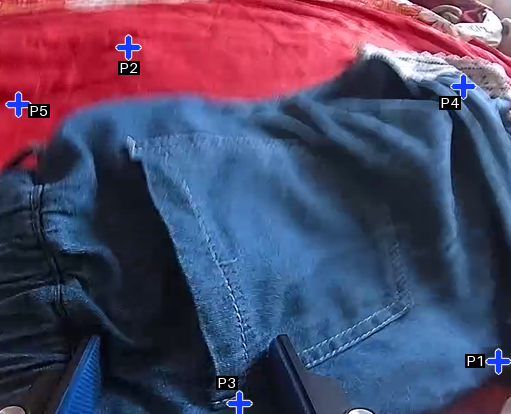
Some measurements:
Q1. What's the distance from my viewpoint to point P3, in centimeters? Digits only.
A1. 10.2

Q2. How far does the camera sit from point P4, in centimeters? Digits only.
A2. 28.9

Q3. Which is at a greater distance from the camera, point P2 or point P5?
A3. point P2

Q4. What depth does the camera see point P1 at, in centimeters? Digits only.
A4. 15.1

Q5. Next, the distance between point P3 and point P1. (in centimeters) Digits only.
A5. 13.8

